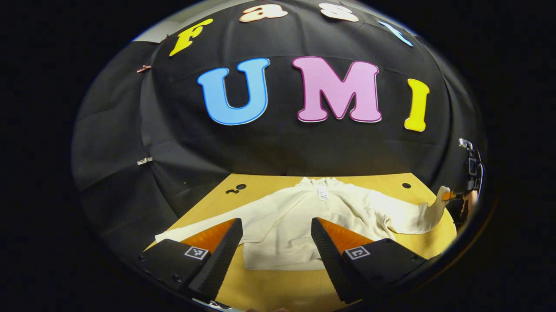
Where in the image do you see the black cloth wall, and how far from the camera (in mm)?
(278,147), 611 mm

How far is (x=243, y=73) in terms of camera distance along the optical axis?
43.9 centimetres

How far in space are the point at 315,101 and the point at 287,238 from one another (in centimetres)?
53.6

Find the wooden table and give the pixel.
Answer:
[269, 290]

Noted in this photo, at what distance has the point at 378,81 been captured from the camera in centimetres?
35.5

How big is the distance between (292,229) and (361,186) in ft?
1.33

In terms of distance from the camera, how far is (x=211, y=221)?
0.43 m

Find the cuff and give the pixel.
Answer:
[438, 201]

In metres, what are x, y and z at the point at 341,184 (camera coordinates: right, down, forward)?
(0.294, 0.126, 0.585)

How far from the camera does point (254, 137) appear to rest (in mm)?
599

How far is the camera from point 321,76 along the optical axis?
40.3 centimetres

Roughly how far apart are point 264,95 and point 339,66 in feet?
1.06

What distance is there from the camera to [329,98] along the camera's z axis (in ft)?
1.46

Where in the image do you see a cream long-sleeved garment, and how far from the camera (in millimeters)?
[286, 221], 425 millimeters

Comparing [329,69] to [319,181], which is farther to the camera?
[319,181]

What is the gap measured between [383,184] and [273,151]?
1.908 ft

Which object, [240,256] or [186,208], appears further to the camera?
[186,208]

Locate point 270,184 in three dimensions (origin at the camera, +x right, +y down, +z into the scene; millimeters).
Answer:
(-36, 133, 668)

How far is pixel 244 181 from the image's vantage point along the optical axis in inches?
27.83

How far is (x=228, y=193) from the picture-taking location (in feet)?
2.05

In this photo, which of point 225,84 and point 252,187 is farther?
point 252,187
